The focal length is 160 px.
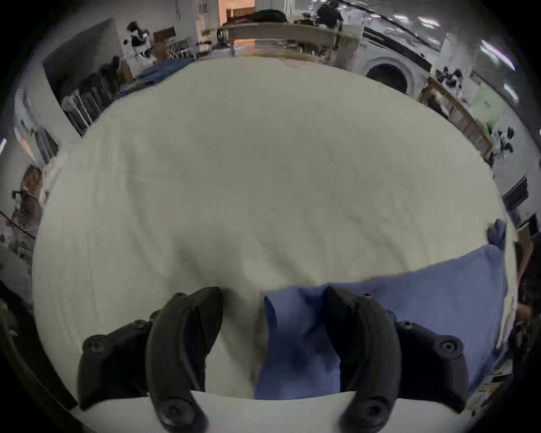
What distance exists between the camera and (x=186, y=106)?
0.673 feet

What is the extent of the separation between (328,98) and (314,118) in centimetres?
8.4

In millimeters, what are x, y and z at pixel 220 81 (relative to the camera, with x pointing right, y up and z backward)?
(-103, 276, -240)

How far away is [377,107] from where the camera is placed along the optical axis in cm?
24.1

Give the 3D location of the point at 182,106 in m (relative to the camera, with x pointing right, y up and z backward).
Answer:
(-0.150, 0.188, -0.205)

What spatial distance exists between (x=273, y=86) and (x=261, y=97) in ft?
0.153

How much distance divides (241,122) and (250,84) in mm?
121

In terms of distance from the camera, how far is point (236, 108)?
20.4 centimetres

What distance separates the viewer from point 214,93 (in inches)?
8.62

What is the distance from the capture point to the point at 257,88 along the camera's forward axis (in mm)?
225

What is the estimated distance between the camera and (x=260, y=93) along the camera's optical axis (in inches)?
8.64

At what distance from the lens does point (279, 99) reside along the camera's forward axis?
0.707ft

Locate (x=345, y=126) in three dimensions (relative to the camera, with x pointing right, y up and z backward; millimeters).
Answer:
(115, 139, -204)

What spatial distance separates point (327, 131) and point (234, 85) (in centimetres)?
19.6

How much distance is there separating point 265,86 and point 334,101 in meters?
0.129

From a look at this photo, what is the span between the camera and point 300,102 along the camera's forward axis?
0.709 ft

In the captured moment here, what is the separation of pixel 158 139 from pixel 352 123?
0.991 feet

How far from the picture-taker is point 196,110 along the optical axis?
202 millimetres
